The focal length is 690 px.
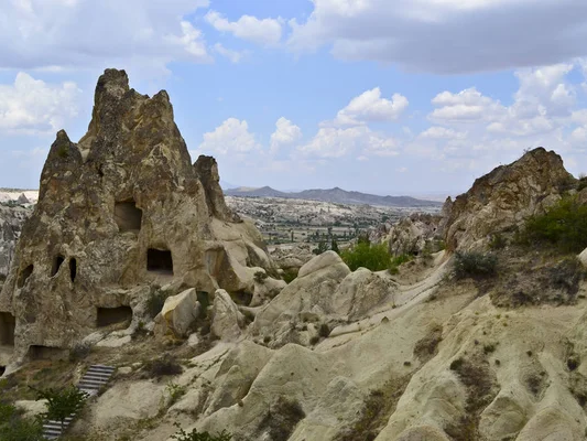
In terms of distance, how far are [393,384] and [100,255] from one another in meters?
15.9

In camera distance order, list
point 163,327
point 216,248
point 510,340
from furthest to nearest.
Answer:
point 216,248 > point 163,327 > point 510,340

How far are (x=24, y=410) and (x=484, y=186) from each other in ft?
52.2

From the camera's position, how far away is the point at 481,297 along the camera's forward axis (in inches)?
659

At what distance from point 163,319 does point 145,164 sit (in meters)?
7.21

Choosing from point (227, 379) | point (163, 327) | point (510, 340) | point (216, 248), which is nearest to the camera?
point (510, 340)

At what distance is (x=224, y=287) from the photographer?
28046 millimetres

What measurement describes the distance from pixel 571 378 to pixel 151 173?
19202mm

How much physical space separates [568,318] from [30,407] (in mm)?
14793

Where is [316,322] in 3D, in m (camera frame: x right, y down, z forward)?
(0.69, 3.03, 20.62)

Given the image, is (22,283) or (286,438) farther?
(22,283)

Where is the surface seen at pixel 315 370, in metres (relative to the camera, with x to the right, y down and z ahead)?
(0.52, 3.56, 16.41)

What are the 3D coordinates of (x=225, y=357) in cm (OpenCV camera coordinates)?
(-193, 387, 1949)

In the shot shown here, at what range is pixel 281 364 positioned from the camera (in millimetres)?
16170

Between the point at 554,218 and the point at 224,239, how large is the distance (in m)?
15.9

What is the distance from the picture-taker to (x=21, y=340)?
27.1 meters

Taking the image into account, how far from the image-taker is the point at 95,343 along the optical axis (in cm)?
2487

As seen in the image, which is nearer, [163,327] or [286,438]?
[286,438]

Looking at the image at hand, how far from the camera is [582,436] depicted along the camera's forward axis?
11.3 meters

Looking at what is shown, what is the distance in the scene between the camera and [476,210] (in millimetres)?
22965

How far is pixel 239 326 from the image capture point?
76.3ft

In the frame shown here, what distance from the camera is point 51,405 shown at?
61.1 ft
